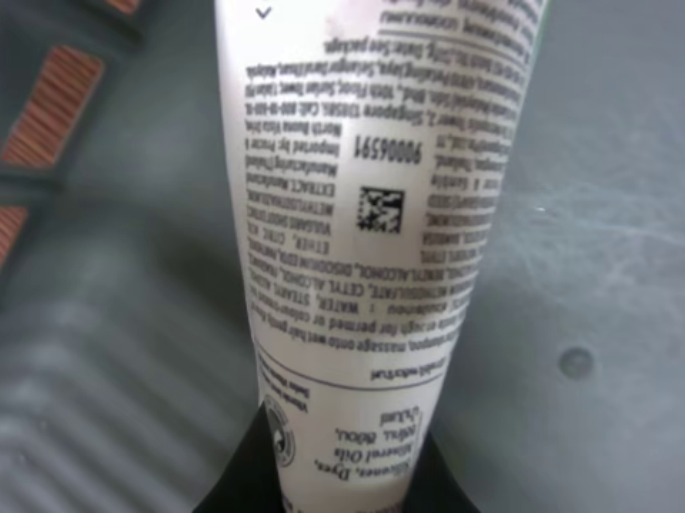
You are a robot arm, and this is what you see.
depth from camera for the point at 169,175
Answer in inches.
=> 4.5
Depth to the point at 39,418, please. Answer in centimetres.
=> 13.4
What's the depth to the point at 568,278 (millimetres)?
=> 104
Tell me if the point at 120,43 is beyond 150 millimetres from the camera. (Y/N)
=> N.
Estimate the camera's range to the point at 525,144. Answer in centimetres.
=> 10.3
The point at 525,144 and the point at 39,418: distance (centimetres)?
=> 15.3
